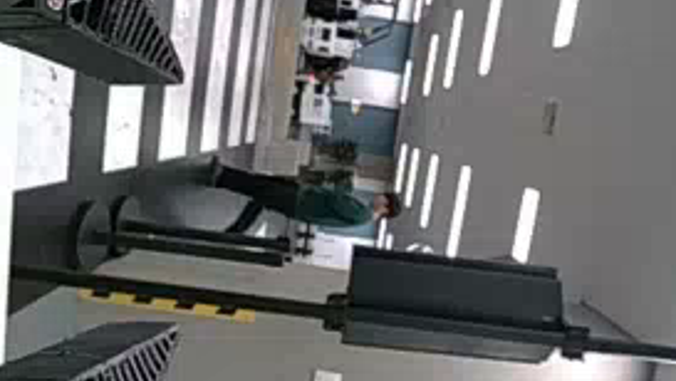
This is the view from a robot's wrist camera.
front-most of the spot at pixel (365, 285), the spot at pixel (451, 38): The spot at pixel (365, 285)
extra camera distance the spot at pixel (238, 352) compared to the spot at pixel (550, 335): 2.5ft
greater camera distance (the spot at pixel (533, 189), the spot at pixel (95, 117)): The spot at pixel (533, 189)
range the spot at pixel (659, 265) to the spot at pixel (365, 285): 5.4ft
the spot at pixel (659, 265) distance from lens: 8.1ft
